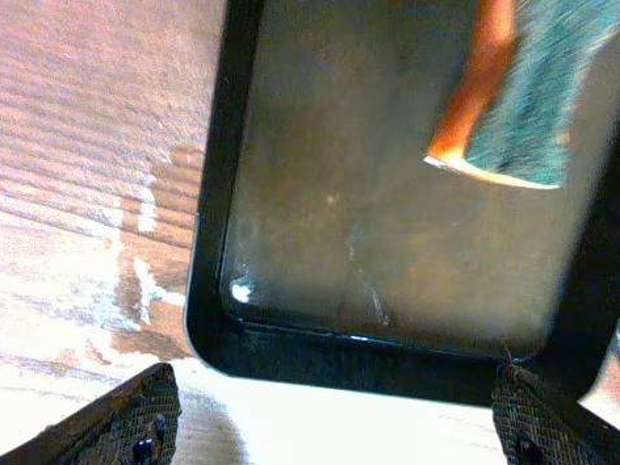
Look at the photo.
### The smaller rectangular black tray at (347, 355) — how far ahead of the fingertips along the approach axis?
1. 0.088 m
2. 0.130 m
1.

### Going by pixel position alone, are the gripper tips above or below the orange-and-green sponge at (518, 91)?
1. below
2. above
1.

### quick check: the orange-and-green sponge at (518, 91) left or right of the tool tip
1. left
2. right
2.

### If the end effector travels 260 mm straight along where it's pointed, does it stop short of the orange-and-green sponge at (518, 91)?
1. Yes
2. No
2.

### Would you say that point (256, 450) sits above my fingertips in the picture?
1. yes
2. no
2.

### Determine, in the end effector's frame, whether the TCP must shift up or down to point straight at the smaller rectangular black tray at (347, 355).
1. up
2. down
2.

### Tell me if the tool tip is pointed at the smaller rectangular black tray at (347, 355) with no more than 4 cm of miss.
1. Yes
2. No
2.

